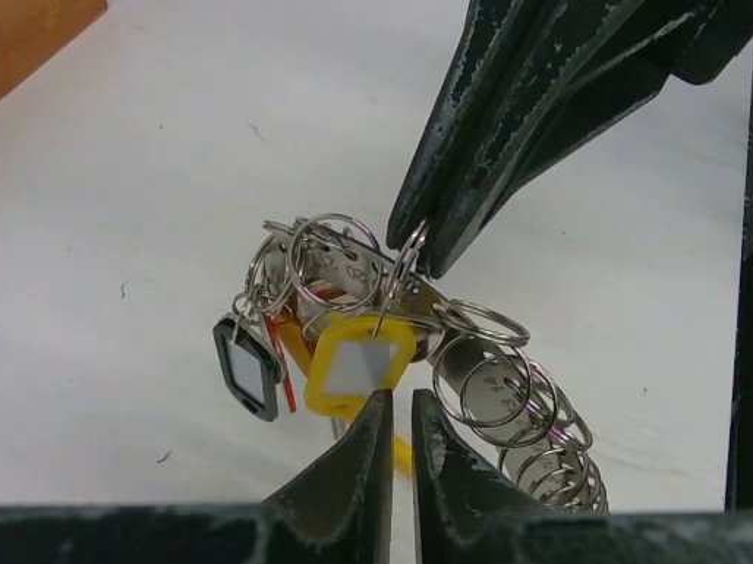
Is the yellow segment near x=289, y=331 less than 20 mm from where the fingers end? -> No.
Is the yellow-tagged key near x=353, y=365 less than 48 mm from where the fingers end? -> Yes.
